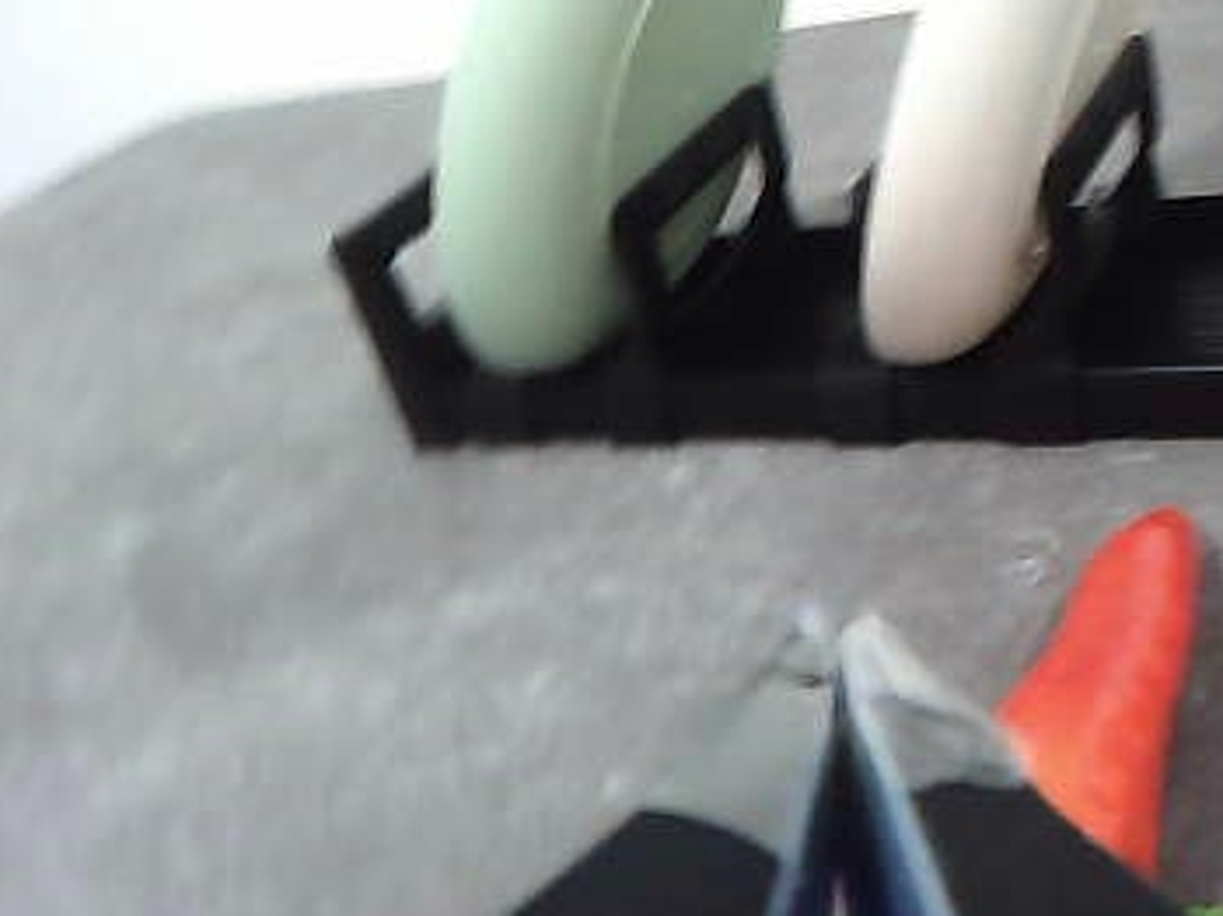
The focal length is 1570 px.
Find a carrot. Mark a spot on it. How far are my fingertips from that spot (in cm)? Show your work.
Where the fingertips would meet: at (840, 662), depth ≈ 13.4 cm
Carrot: at (1088, 711), depth ≈ 29.3 cm
Ahead = object depth − fingertip depth = 29.3 − 13.4 = 15.9 cm
Right of the fingertips ≈ 4.6 cm
Down from the fingertips ≈ 4.0 cm
Total distance = √(ahead² + right² + down²) = √(15.9² + 4.6² + 4.0²) = 17.0 cm
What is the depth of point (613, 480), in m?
0.48
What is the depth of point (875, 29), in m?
0.83
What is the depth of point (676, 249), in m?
0.52
